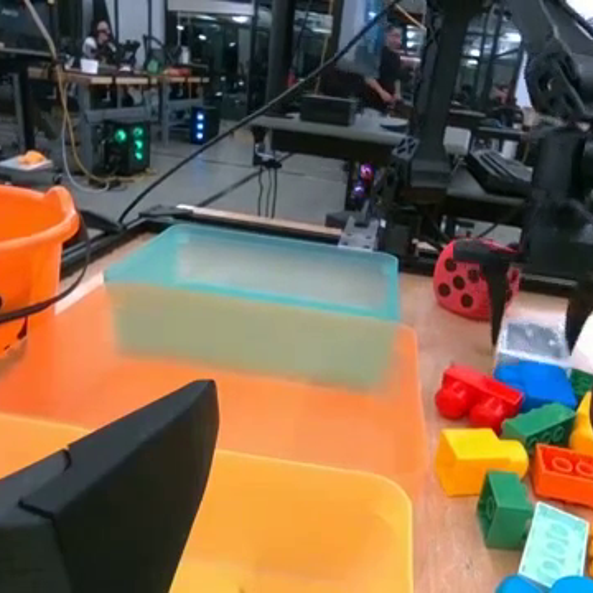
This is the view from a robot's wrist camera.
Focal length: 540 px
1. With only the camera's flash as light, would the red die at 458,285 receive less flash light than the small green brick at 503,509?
yes
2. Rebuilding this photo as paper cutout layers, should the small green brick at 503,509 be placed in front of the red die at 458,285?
yes
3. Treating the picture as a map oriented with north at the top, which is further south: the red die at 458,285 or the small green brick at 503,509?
the small green brick
